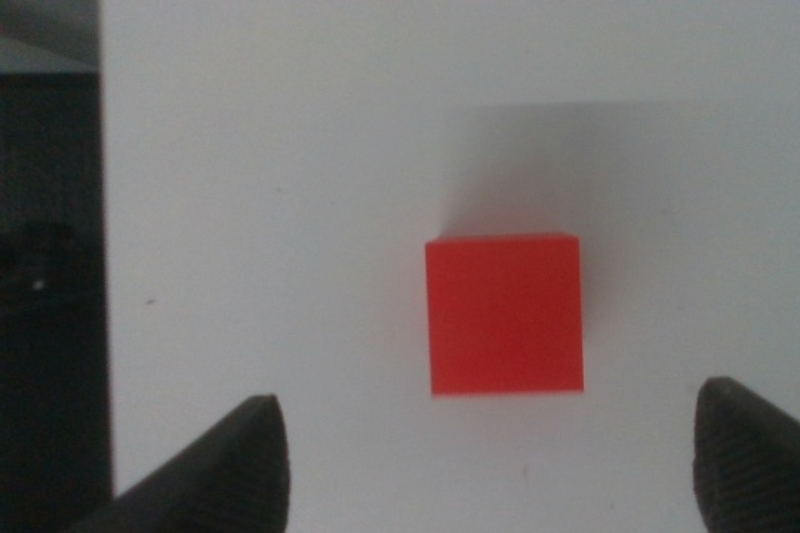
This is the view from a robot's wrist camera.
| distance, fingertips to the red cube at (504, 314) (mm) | 90 |
